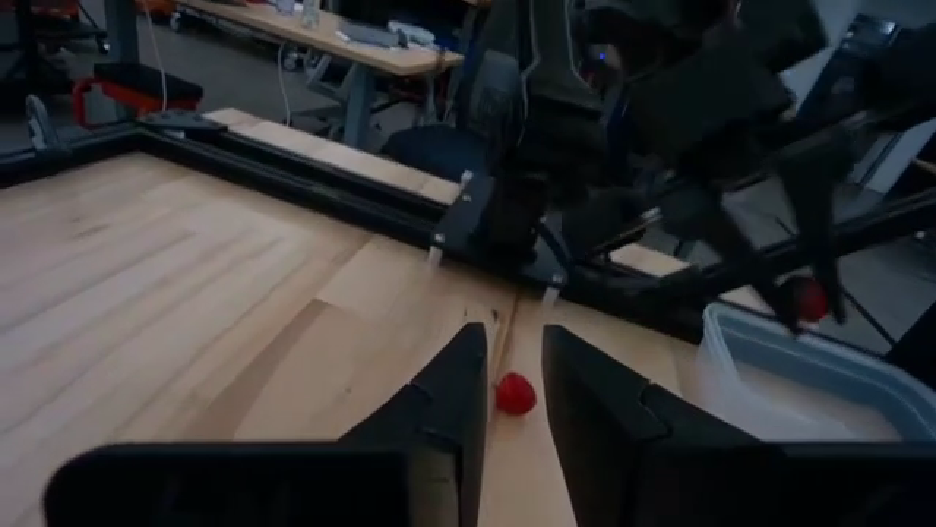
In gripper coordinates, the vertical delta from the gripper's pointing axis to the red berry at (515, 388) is 11.4 cm down.
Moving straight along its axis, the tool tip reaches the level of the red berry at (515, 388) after 15.1 cm.
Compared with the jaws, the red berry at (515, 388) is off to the right.
